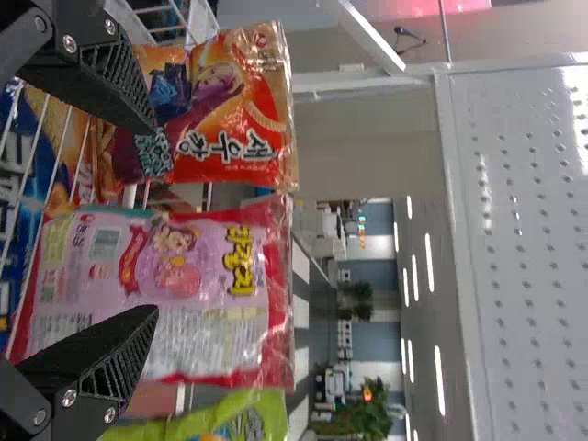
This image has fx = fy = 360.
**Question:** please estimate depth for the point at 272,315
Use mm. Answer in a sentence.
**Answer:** The estimated depth of the point at 272,315 from the camera is 318 mm.

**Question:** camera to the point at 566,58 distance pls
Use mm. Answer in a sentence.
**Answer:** The point at 566,58 sits 367 mm from the camera.

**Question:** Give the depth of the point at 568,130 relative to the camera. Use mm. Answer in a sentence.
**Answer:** The image puts the point at 568,130 at a depth of 343 mm.

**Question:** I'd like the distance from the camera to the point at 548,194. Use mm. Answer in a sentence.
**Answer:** From the look of it, the point at 548,194 is 328 mm from the camera.

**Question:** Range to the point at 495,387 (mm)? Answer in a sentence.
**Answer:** The camera is separated from the point at 495,387 by 291 mm.

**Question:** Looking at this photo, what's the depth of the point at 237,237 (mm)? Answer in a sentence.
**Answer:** The point at 237,237 appears at a camera distance of 313 mm.

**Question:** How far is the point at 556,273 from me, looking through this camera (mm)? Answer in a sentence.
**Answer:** The point at 556,273 lies at roughly 308 mm from the camera.

